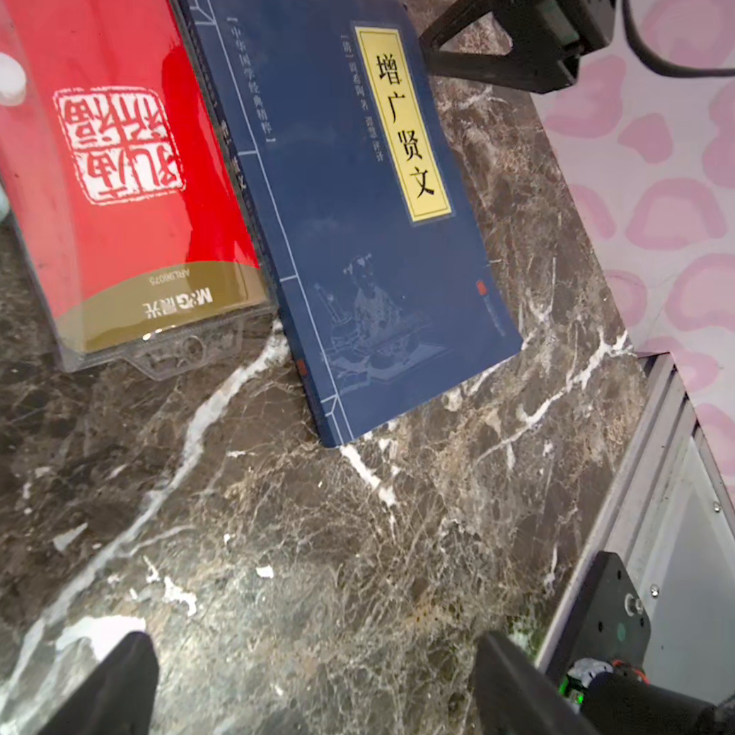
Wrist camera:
- Suppose a hand presses on the camera-view right side of the blue book and shoves it sideways; will the blue book go toward the gripper or away from the gripper?
- toward the gripper
- When the gripper slides sideways to push the blue book, which side of the gripper trails, right or left, from the camera's view?
- left
